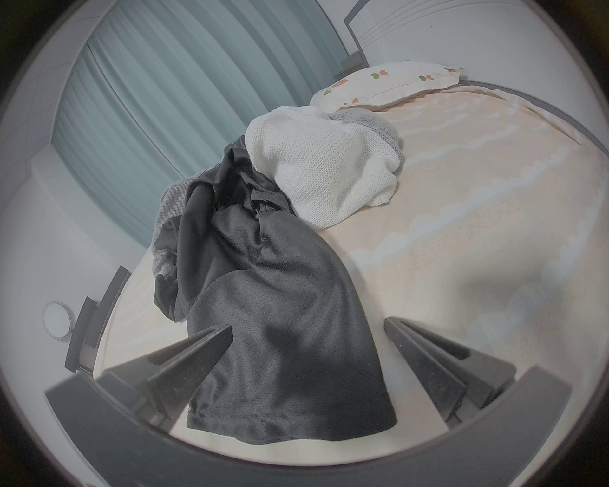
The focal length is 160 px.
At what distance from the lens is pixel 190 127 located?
975 mm

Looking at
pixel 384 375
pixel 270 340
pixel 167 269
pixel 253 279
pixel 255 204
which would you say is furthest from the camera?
pixel 167 269

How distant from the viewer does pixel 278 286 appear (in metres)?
0.12

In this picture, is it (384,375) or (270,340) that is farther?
(270,340)

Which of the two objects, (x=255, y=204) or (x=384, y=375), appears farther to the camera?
(x=255, y=204)

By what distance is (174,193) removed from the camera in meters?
0.25

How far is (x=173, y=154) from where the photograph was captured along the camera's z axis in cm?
110.5

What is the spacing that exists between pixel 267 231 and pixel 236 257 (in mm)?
42

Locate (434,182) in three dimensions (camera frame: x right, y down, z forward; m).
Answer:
(0.116, -0.055, 0.116)

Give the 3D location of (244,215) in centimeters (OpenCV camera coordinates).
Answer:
(-6.3, -3.0, 16.6)

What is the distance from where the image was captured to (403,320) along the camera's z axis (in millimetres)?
74

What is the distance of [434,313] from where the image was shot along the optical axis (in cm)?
6.8

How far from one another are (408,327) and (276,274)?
9.4 cm

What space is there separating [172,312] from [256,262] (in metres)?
0.16

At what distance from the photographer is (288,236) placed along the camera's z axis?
13.1cm

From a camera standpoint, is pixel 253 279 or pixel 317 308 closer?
pixel 317 308

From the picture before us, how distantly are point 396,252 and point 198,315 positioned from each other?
152 mm

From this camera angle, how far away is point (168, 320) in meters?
0.19

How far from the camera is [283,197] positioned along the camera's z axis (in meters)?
0.16

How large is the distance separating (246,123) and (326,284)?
1.39 metres

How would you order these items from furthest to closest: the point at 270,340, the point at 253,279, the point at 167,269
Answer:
the point at 167,269 > the point at 253,279 > the point at 270,340

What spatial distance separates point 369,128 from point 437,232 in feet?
0.38

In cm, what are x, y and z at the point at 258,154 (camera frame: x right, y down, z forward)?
(-4.3, -8.5, 14.1)
